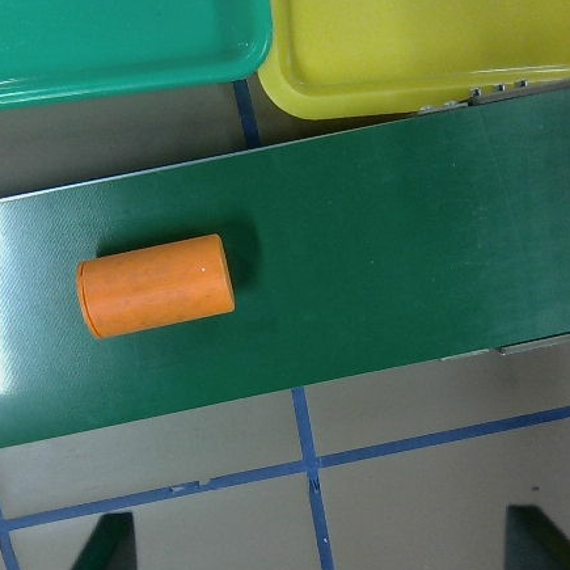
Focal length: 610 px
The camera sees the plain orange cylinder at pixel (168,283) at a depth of 0.330 m.
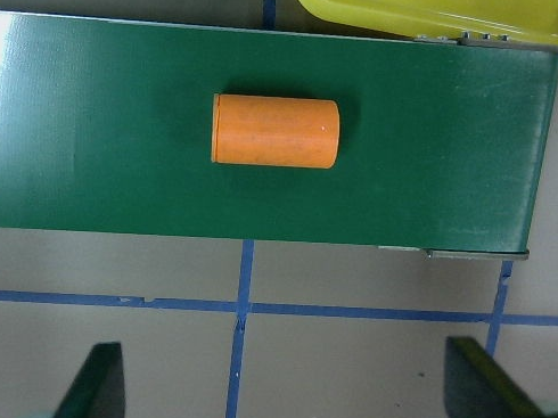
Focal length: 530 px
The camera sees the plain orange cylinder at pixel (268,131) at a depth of 0.332 m.
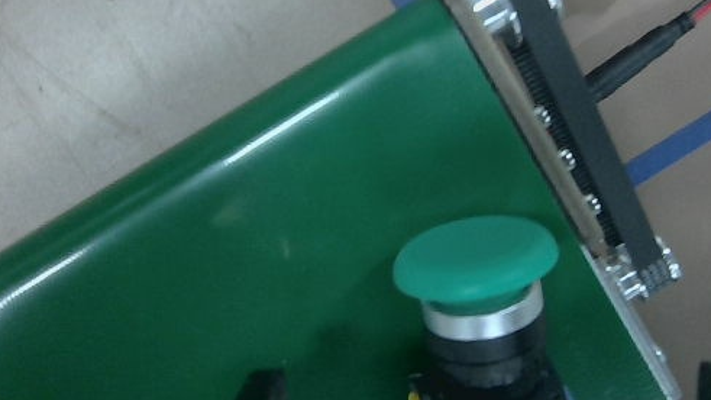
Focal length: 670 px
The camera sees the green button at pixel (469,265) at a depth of 0.167 m.
